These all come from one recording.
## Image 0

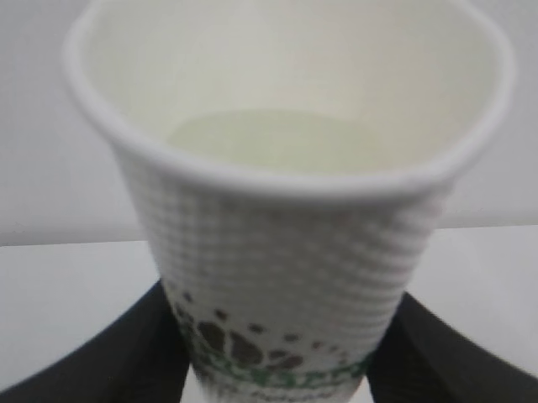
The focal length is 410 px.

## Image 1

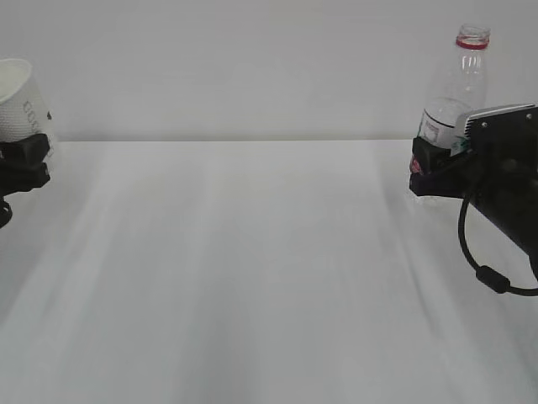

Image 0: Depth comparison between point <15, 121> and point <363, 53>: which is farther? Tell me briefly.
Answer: Probably point <15, 121>.
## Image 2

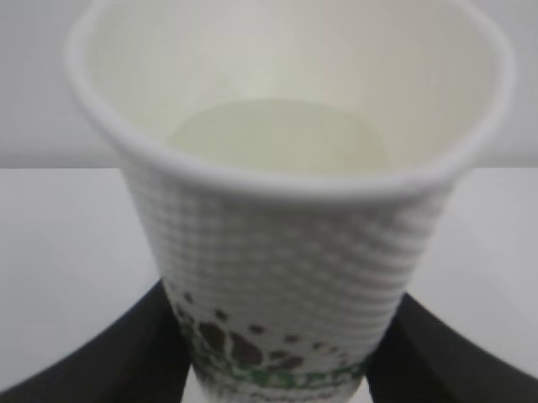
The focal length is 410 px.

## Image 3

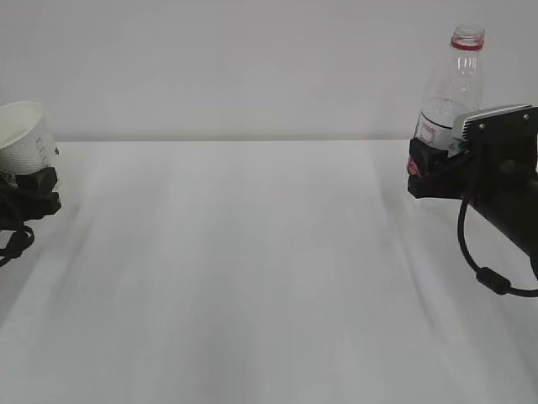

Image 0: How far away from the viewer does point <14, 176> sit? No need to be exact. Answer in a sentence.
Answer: Point <14, 176> sits about 353 mm away.
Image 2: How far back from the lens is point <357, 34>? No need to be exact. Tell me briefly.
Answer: Roughly 113 mm.
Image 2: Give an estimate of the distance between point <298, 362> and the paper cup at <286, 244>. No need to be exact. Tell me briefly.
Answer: About 35 mm.
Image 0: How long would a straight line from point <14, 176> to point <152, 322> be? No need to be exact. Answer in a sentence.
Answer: That's roughly 330 mm.
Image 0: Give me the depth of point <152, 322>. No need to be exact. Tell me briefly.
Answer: Roughly 87 mm.
